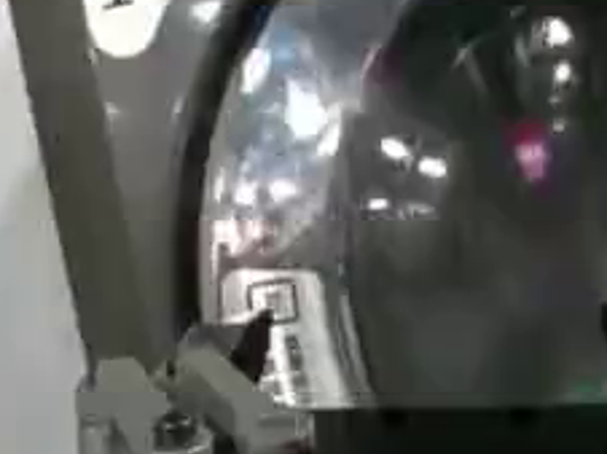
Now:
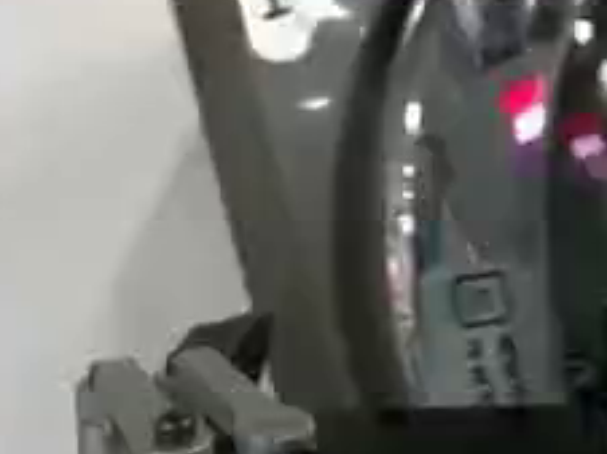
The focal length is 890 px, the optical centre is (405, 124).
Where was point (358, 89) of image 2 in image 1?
[201, 92]
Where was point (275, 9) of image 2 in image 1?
[117, 0]
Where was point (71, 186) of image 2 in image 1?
out of view
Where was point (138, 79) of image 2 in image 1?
out of view
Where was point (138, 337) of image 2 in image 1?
out of view
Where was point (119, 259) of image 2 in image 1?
out of view
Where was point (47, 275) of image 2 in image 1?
out of view
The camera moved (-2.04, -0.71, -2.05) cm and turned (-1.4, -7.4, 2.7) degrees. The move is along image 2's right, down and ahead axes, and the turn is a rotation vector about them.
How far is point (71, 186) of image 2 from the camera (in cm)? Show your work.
Match in image 1: out of view, so can't triangulate
Estimated depth ≈ 118.8 cm
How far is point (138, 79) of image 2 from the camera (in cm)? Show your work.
Match in image 1: out of view, so can't triangulate
Estimated depth ≈ 120.4 cm
